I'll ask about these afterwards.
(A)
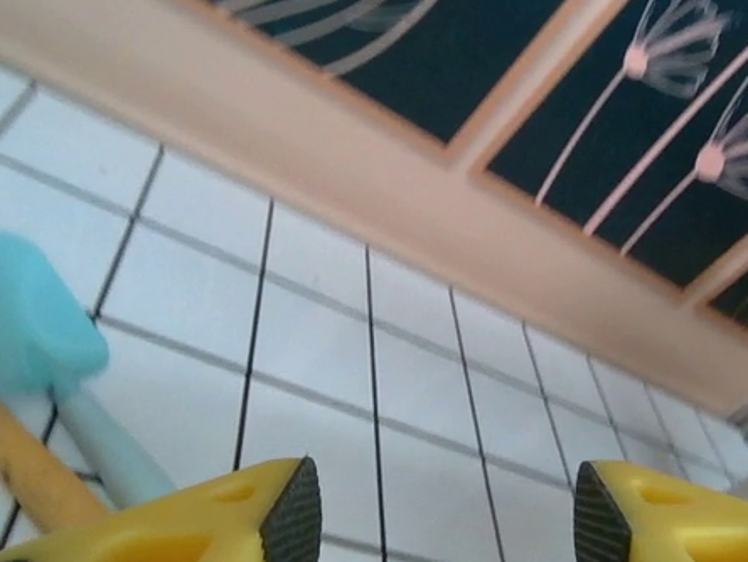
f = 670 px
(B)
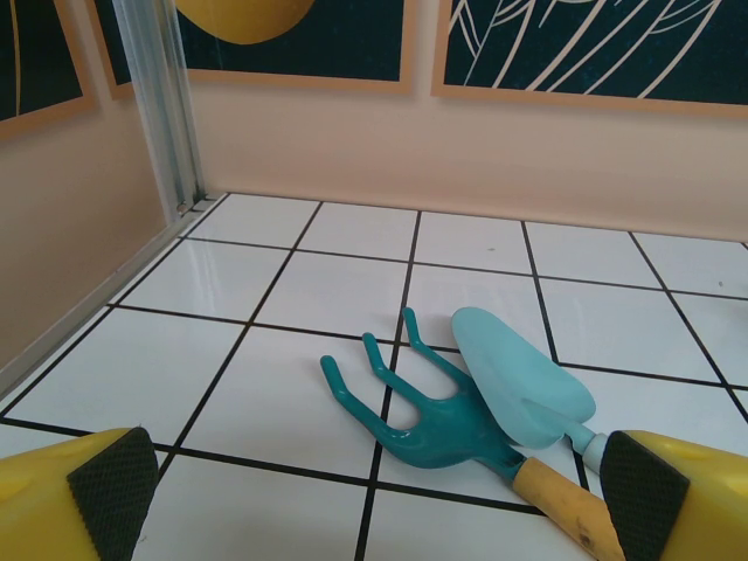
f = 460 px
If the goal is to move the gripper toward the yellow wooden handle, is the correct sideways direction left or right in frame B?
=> Right
